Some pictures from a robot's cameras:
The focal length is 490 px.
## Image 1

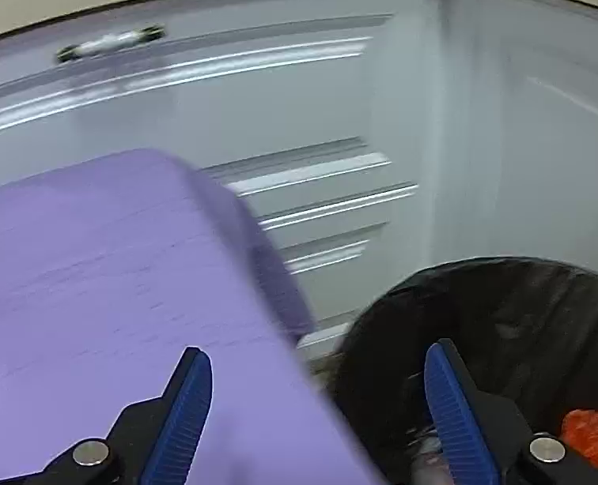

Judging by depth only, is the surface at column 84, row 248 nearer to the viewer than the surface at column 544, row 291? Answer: yep
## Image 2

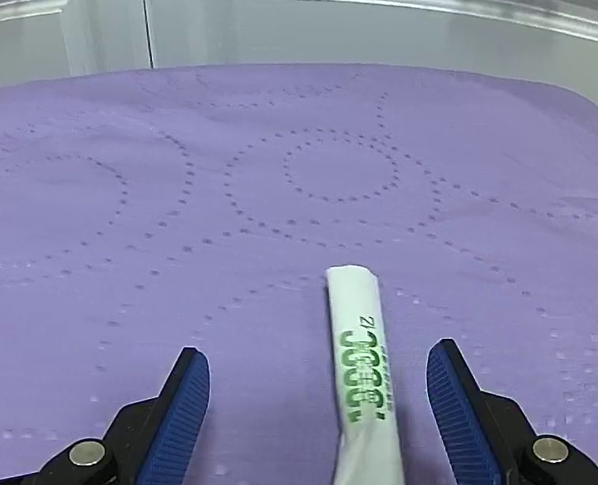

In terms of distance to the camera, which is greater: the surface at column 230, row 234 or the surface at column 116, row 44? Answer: surface at column 116, row 44
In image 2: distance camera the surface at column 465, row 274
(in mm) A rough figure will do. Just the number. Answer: 189
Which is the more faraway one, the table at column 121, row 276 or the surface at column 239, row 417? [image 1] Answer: table at column 121, row 276
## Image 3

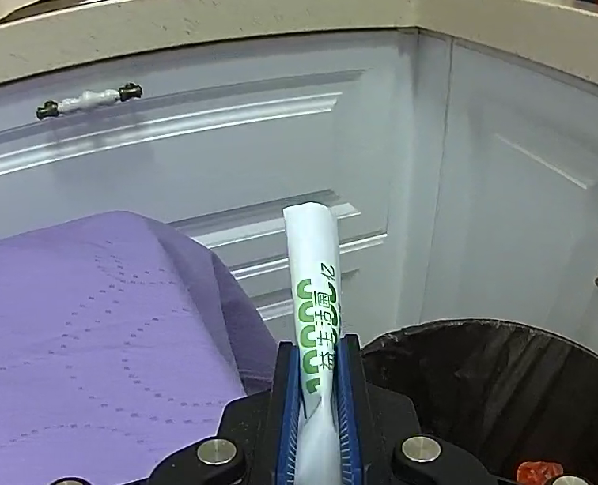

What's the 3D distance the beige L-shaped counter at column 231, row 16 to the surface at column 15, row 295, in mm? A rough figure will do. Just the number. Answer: 358
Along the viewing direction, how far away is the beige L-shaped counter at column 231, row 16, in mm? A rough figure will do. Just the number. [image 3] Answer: 483
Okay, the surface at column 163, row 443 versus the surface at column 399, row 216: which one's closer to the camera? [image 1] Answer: surface at column 163, row 443
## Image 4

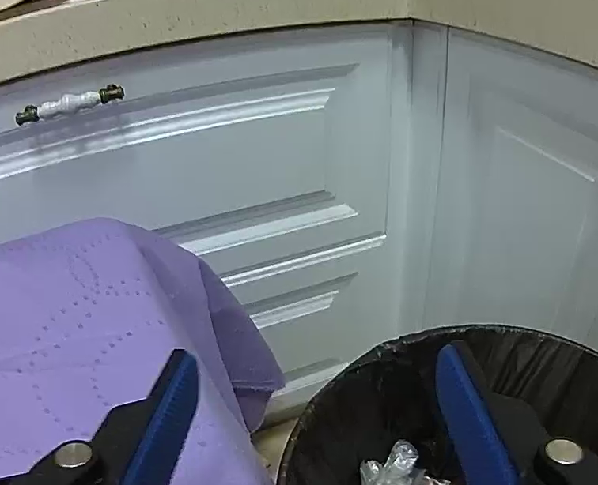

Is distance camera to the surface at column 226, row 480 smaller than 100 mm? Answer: nope
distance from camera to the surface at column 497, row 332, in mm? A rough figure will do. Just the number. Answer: 351
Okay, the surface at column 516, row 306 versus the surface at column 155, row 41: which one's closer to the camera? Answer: surface at column 155, row 41
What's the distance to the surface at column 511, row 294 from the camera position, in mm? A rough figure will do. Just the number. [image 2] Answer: 180
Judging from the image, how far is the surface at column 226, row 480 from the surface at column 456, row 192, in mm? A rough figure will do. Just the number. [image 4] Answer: 499
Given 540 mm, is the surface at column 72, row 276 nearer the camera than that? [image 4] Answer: yep
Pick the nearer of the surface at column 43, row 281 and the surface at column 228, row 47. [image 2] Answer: surface at column 43, row 281
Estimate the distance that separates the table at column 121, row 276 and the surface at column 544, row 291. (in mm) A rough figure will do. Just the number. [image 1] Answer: 310
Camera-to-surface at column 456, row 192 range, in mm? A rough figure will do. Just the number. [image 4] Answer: 597
